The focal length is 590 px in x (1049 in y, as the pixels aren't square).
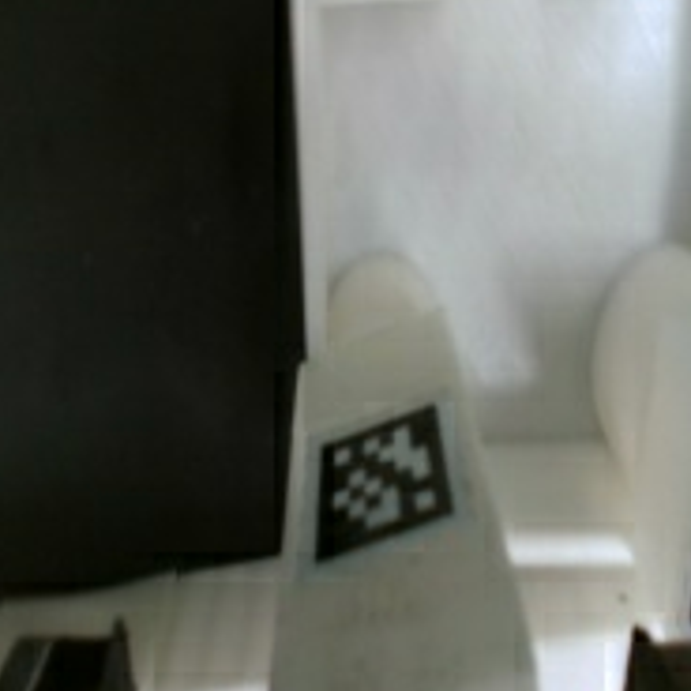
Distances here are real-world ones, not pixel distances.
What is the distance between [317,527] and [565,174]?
3.34 inches

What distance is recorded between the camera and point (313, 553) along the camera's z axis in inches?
3.31

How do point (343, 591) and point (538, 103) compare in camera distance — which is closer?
point (343, 591)

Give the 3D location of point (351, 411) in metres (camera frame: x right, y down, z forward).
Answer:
(0.001, 0.007, 0.105)

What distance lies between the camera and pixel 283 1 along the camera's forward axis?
135 millimetres

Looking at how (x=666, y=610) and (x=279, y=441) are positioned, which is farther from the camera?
(x=279, y=441)

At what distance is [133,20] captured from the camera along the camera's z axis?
0.446 ft

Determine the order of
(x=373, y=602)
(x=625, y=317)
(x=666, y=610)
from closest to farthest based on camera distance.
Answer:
(x=373, y=602) → (x=666, y=610) → (x=625, y=317)

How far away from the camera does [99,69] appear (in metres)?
0.14

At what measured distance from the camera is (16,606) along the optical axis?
0.17 meters

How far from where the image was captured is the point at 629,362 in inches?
5.24

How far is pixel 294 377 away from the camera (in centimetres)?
15.4

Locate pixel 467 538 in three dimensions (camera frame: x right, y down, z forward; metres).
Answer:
(0.016, 0.014, 0.078)

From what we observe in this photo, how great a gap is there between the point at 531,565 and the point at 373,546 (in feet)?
0.24

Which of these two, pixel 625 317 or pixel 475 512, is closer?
pixel 475 512

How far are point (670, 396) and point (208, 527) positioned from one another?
11.4cm

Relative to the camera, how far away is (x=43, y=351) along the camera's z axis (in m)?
0.15

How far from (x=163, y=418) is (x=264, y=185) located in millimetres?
45

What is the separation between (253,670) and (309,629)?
0.07 m

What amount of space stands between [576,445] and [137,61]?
120 mm

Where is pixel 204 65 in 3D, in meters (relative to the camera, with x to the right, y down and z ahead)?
(-0.033, -0.036, 0.138)

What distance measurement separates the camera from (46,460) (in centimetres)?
15.9

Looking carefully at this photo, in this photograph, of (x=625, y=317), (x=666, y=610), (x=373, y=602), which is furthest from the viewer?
(x=625, y=317)
